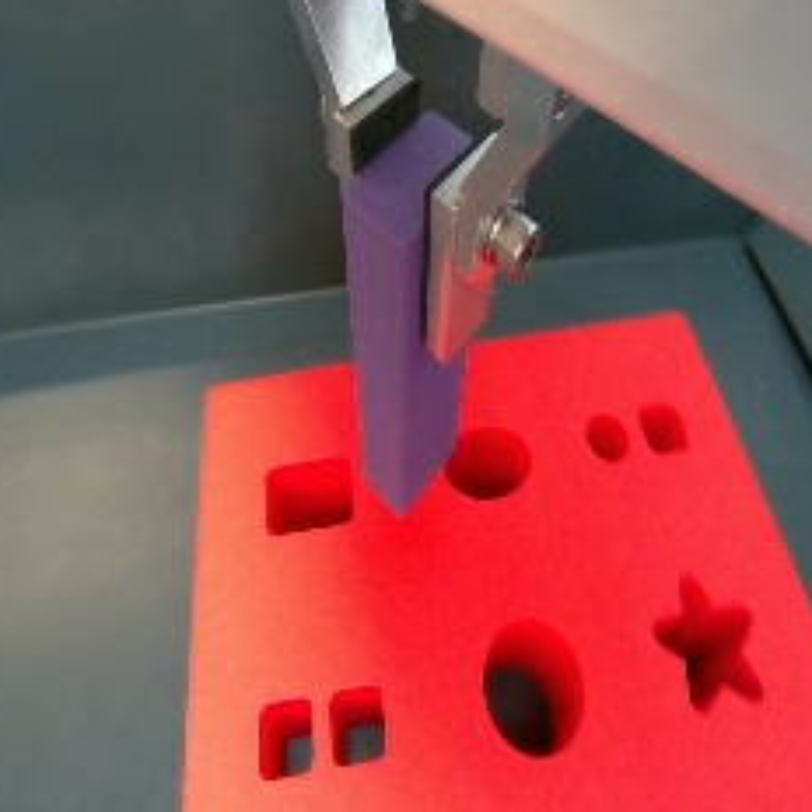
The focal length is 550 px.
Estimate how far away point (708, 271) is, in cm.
34.1
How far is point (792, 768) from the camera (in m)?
0.178
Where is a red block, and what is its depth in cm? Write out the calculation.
Pixel: (596, 624)
Edge pixels: (197, 582), (799, 582)
Span in pixels = 799 - 197 = 602 px
Physical span ≈ 22.9 cm
Depth = focal length * physical span / span in pixels = 550 * 22.9 / 602 = 20.9 cm
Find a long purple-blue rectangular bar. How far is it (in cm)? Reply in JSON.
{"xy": [411, 404], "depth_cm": 16.6}
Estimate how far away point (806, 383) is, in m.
0.303
